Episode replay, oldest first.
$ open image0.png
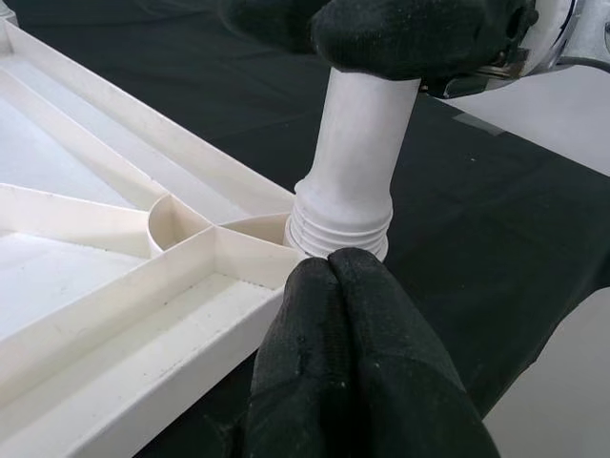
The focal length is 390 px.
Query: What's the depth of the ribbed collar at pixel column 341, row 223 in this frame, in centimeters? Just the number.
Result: 20.1
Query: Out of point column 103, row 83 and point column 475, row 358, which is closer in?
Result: point column 475, row 358
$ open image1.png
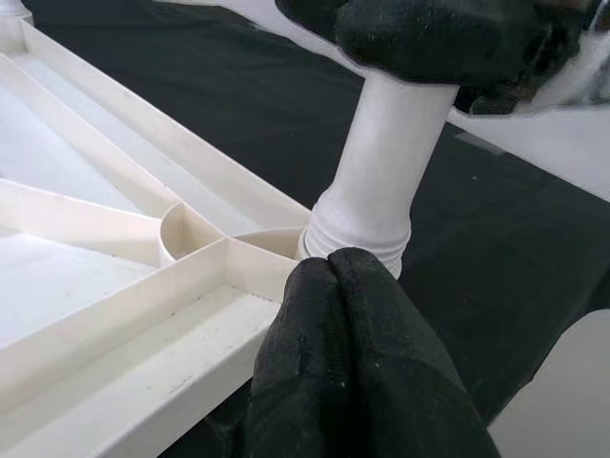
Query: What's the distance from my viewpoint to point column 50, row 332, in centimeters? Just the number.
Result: 16.5
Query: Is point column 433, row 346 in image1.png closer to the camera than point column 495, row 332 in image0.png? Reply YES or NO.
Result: YES.
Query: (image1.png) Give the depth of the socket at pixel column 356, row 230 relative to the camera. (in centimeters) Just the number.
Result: 19.3
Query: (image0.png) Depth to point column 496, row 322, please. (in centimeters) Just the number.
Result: 25.2
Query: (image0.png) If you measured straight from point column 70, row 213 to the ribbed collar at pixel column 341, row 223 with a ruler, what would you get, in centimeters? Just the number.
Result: 16.9
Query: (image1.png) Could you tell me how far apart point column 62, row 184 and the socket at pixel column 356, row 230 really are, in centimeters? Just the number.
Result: 21.8
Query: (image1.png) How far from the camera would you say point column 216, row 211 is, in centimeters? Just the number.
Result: 27.9
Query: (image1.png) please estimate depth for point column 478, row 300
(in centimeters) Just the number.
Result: 27.7
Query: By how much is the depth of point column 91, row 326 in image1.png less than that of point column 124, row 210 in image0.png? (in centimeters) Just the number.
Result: 5.5
